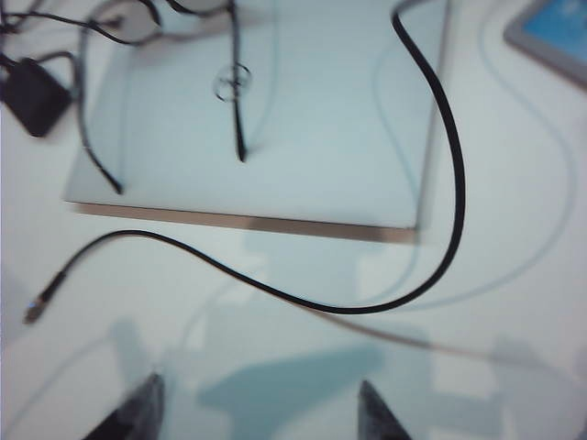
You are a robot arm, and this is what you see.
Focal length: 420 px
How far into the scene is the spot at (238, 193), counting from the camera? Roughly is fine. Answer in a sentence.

The spot at (238, 193) has a depth from the camera of 29 centimeters.

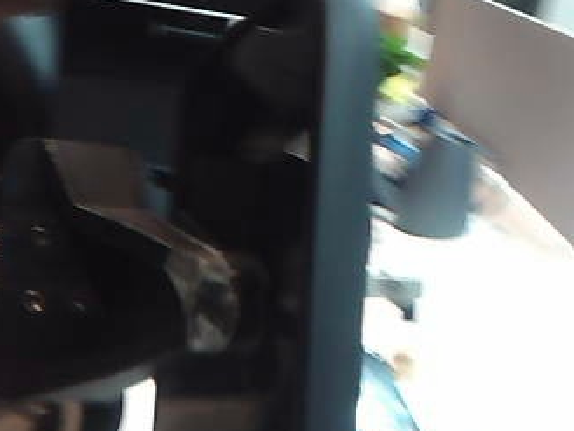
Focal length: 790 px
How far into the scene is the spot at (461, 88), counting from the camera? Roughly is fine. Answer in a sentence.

The spot at (461, 88) has a depth from the camera of 189 centimeters.

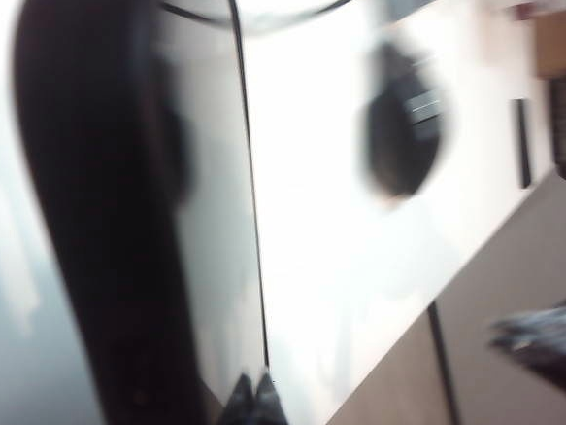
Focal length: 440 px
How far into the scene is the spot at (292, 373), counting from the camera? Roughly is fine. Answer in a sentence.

The spot at (292, 373) has a depth from the camera of 24 centimeters.

